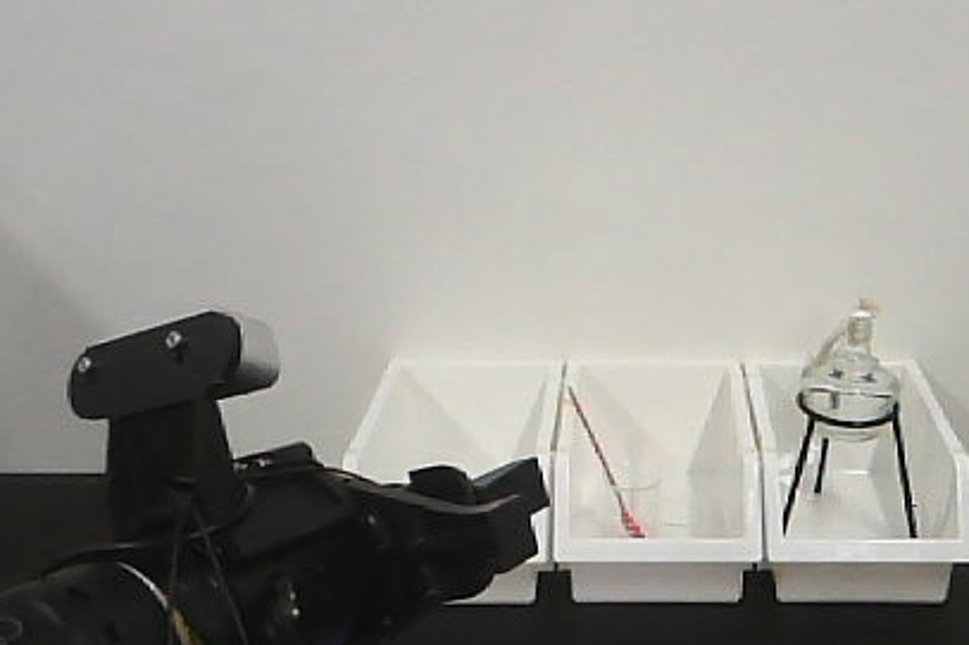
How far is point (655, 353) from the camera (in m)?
1.038
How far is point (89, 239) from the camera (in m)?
1.003
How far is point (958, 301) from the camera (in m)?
1.017
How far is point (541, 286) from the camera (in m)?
1.016
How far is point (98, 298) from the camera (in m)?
1.027
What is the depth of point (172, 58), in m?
0.939
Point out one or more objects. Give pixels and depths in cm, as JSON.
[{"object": "small glass beaker in bin", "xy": [639, 508], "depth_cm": 99.3}, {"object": "glass alcohol lamp", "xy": [851, 393], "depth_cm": 94.3}]
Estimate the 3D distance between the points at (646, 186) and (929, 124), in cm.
23.7
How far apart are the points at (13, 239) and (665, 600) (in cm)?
63.3
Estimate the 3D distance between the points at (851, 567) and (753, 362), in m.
0.238
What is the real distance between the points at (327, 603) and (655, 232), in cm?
67.7
